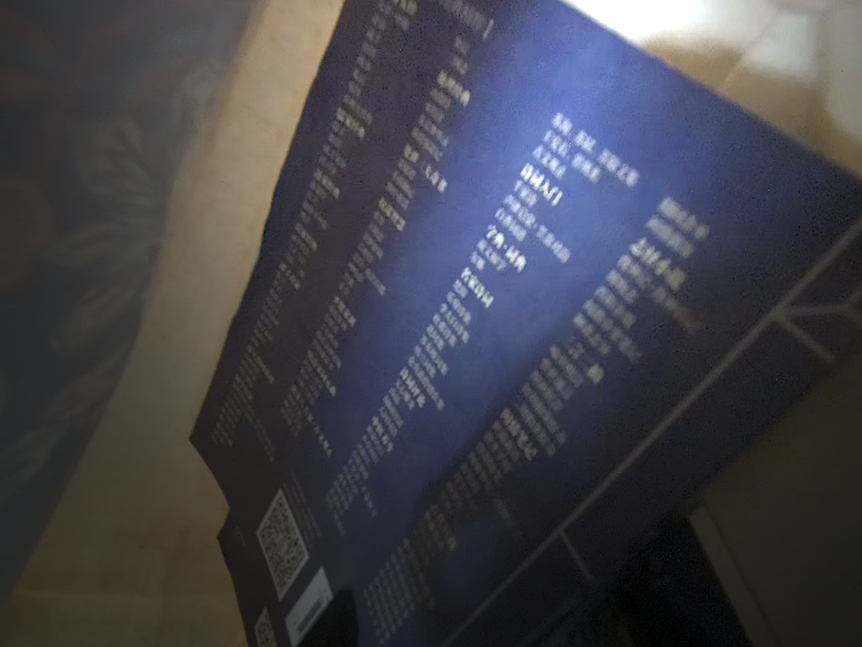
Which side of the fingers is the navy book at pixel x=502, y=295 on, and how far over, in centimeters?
0.4 to the right

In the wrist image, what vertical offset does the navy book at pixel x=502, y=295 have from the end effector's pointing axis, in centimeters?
5.2 up

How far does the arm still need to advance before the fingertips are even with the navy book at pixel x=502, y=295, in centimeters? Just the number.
3.2

